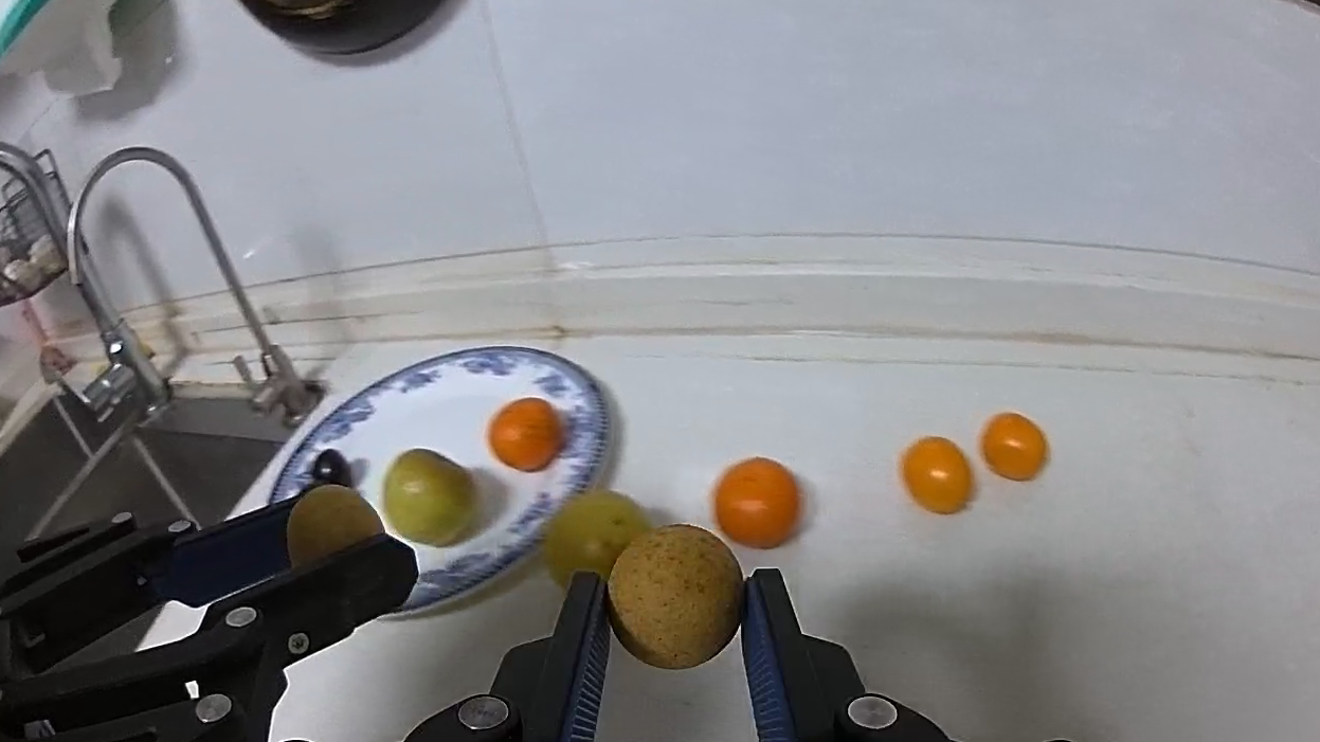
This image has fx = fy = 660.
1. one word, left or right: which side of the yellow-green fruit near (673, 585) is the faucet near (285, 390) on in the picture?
left
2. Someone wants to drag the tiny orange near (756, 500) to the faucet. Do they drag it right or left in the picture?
left
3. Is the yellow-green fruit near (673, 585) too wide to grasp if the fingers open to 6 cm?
No
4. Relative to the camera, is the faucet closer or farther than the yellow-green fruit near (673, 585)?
farther
